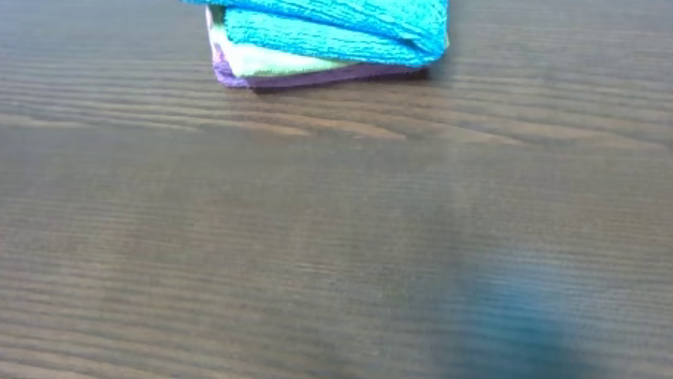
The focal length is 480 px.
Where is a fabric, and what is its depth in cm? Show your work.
Position in the image: (350, 21)
Edges: (225, 24), (445, 24)
Size in pixels = 445 - 225 = 220 px
Real size ≈ 13.2 cm
Depth = focal length · real size / size in pixels = 480 · 13.2 / 220 = 28.8 cm
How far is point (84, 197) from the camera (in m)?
0.279
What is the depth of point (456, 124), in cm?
30.5
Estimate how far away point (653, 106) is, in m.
0.308
